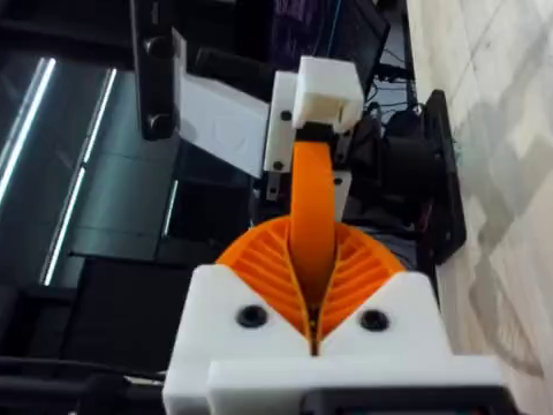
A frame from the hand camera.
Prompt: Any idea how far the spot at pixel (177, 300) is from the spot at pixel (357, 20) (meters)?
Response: It's about 1.331 m.

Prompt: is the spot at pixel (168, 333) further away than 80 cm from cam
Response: Yes.

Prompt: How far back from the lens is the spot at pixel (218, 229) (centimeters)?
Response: About 310.1 cm.

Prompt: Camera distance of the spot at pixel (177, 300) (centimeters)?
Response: Estimated at 182.1 cm.

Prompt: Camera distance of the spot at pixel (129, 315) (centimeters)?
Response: 175.9 cm.

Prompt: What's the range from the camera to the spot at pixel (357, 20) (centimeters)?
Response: Roughly 98.3 cm from the viewpoint.

